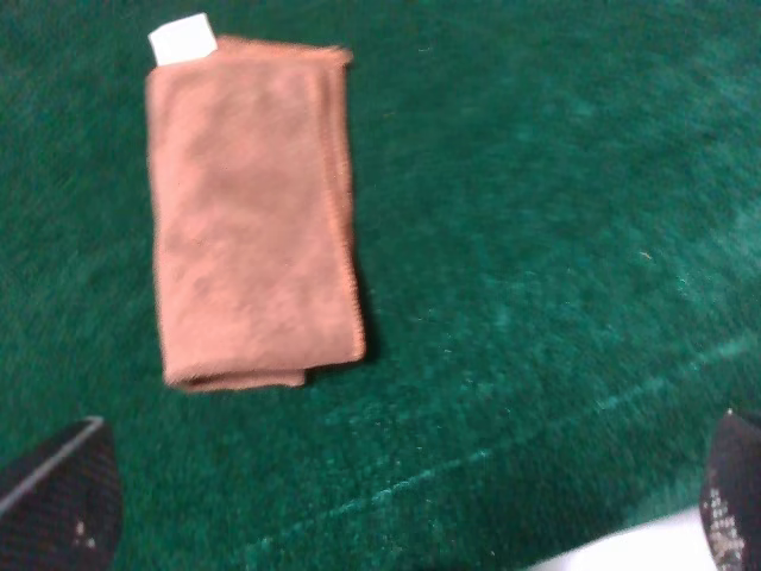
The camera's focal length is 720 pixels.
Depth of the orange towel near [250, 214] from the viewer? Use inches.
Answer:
Somewhere near 13.9 in.
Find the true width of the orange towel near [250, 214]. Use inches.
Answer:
Roughly 4.0 in.
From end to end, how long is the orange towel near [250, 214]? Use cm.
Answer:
Best guess, 17.6 cm.
